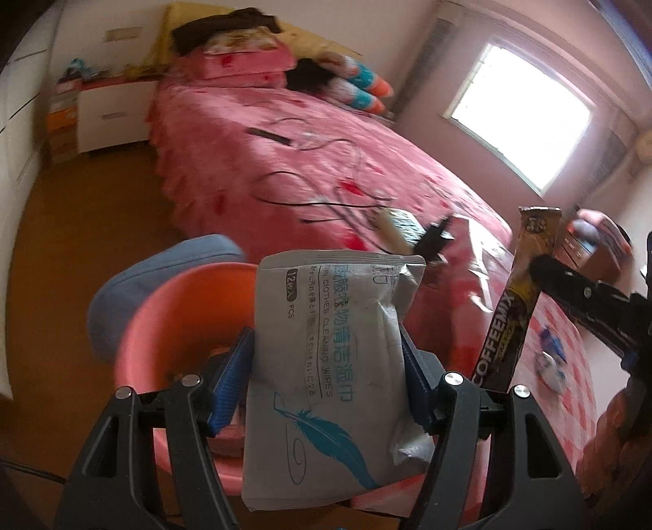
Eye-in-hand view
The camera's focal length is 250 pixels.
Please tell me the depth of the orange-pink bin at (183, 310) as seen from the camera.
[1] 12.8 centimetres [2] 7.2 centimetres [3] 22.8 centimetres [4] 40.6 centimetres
[3]
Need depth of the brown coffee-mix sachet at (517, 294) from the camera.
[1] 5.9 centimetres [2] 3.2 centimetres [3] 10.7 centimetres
[3]
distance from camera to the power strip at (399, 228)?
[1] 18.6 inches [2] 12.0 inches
[1]
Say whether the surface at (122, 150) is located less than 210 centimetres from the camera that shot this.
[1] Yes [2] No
[1]
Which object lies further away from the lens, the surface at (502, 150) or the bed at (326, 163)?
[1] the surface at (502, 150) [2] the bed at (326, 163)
[1]
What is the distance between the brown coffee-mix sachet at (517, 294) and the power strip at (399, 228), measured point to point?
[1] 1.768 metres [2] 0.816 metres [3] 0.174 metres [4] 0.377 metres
[4]
